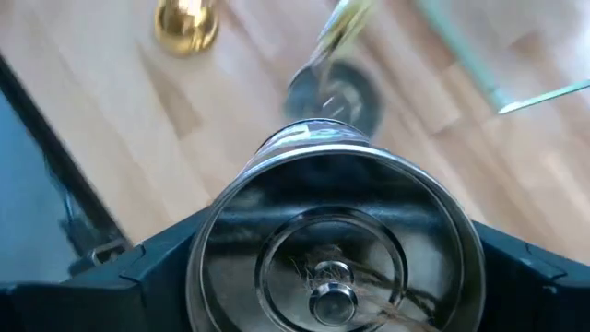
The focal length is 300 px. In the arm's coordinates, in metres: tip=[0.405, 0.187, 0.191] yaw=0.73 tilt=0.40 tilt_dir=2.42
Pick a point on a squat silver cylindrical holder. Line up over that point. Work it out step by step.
Squat silver cylindrical holder: at (336, 234)
Spot straight below the gripper: (330, 216)
Offset right in the image ≈ 0.001 m
Offset up in the image ≈ -0.001 m
Image right, in the arm's axes = (cos(yaw), sin(yaw)) = (cos(0.73), sin(0.73)) = (0.745, 0.667)
Image up, in the arm's axes = (-sin(yaw), cos(yaw)) = (-0.667, 0.745)
Move = offset right × image right + offset up × image up = 0.001 × (0.745, 0.667) + (-0.001) × (-0.667, 0.745) = (0.001, 0.000) m
New position = tip + move = (0.405, 0.187) + (0.001, 0.000) = (0.406, 0.187) m
Distance to move = √(0.001² + 0.000²) = 0.001 m
Lined up to begin with (within 0.02 m)? 0.001 < 0.02, so yes
